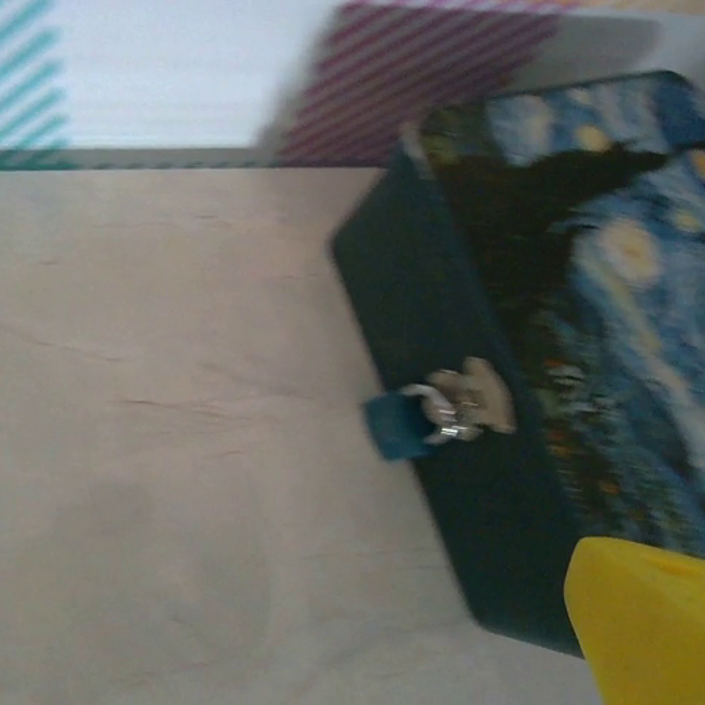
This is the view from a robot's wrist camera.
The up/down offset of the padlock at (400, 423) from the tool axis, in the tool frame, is 4 centimeters down.
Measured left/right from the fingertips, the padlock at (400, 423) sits 5 centimeters to the right.
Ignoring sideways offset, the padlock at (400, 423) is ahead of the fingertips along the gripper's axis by 11 centimeters.
